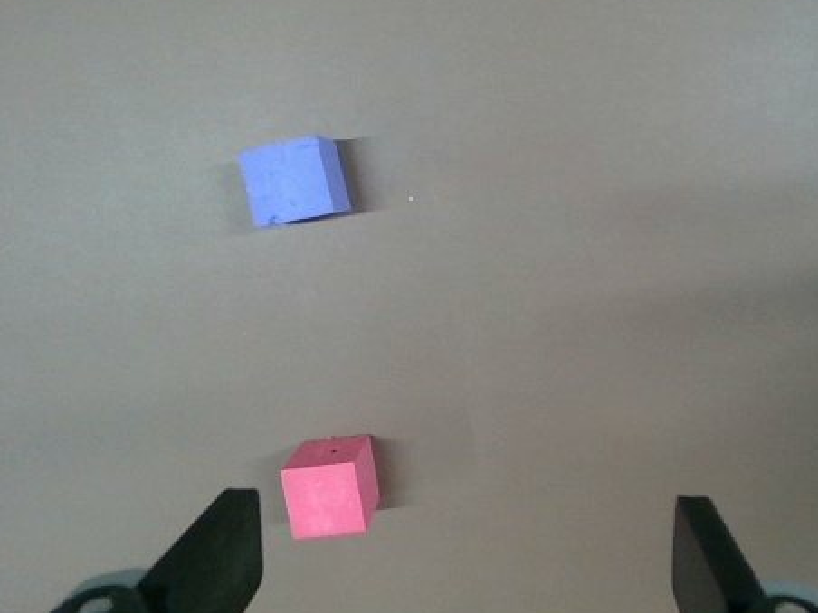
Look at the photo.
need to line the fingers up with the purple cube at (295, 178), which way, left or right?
left
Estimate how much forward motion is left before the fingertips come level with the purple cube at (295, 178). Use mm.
~368 mm
